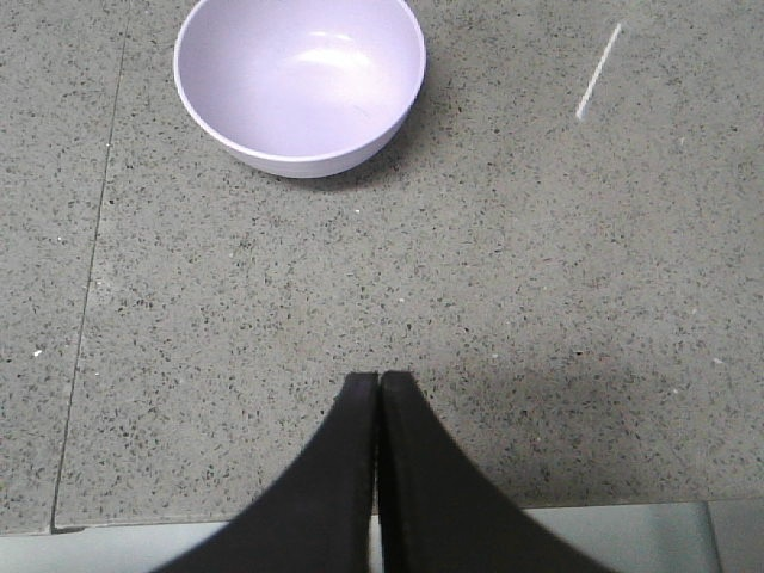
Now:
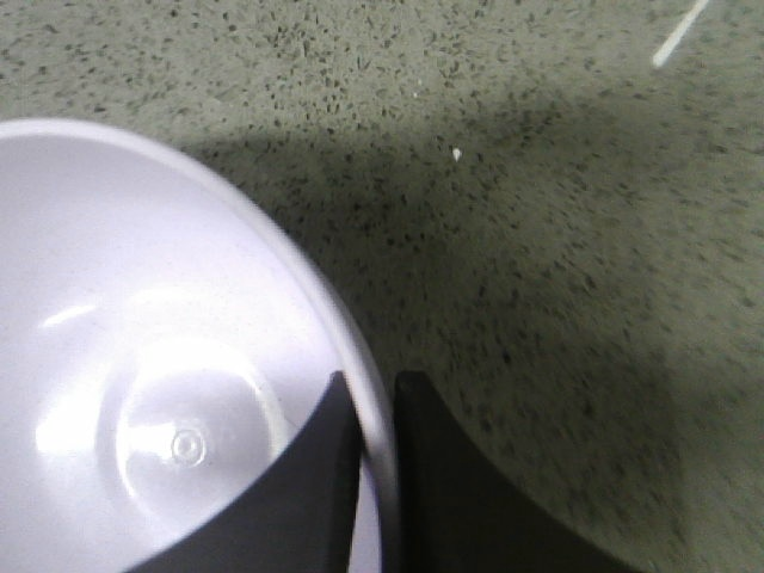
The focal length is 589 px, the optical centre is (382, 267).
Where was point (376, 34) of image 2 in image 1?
out of view
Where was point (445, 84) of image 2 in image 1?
out of view
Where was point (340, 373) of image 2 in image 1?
moved
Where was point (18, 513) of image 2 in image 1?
[242, 123]
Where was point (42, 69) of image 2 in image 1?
out of view
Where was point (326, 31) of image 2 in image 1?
out of view
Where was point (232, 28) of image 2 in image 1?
out of view
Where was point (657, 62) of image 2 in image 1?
out of view
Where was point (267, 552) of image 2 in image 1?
on the gripper
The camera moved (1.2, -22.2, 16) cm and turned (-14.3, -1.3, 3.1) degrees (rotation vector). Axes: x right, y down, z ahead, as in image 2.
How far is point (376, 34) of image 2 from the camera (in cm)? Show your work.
In image 1: out of view, so can't triangulate
Depth by eye ≈ 18.7 cm
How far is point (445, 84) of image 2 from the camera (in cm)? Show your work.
In image 1: out of view, so can't triangulate
Depth by eye ≈ 18.5 cm
